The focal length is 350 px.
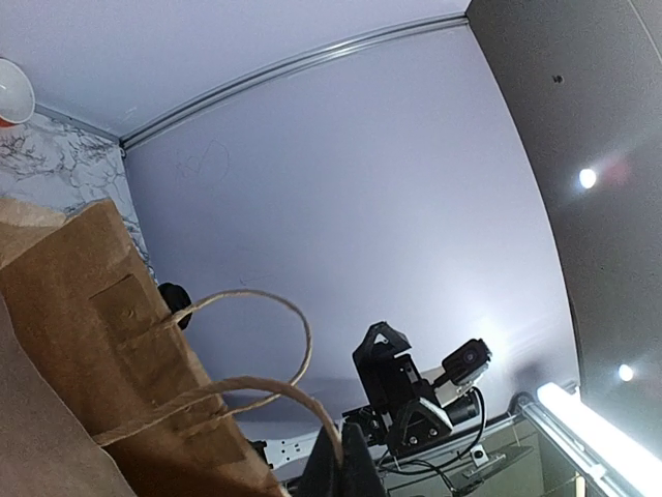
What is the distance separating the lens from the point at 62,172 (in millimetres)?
491

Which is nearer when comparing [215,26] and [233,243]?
[215,26]

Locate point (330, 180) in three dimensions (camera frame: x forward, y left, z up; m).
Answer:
(0.781, 0.016, 0.169)

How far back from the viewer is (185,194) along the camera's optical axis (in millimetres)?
791

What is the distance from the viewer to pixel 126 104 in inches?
24.60

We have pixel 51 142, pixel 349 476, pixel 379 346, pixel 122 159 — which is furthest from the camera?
pixel 122 159

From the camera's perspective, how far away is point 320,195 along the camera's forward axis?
78.3 centimetres

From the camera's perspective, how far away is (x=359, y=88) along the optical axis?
0.769 meters

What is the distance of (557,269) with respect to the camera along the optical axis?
775mm

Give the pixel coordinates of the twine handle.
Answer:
(247, 292)

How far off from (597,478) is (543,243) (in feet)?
1.837

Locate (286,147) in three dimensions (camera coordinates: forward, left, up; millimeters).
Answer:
(780, 119, 250)

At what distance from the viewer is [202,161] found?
0.787 m

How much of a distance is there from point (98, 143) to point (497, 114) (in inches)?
37.18

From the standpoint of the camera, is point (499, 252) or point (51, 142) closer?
point (51, 142)

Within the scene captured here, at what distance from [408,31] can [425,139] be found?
0.957 ft

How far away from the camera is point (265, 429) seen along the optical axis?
2.651 feet

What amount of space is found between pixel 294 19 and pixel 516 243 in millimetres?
715
